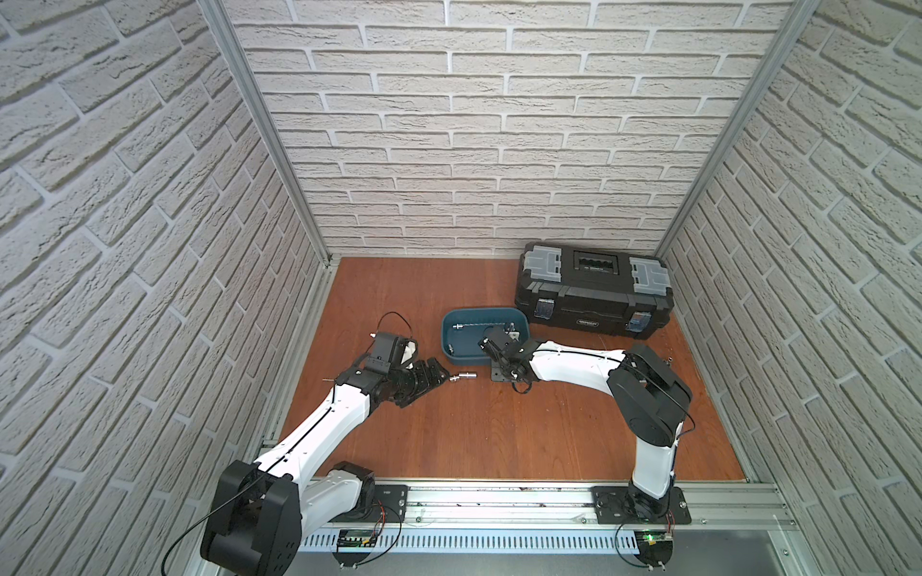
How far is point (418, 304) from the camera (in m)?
1.104
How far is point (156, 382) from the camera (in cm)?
60.1
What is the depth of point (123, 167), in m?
0.533
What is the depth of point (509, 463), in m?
0.814
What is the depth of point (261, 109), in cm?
85.6
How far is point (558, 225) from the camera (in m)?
1.169
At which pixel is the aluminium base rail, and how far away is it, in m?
(439, 516), 0.749 m
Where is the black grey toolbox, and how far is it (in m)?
(632, 287), 0.918 m
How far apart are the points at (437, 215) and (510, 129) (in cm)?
35.9
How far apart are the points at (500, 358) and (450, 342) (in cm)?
29.5
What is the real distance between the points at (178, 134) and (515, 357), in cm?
75.3
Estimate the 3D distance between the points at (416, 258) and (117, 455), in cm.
86.6
